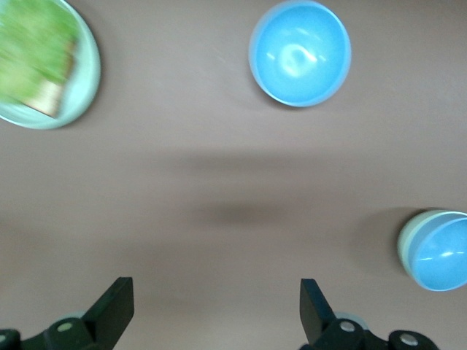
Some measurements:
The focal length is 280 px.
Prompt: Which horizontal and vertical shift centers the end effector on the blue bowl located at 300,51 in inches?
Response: 4.2 to the right, then 9.0 up

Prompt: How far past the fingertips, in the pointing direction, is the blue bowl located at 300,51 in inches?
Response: 10.9

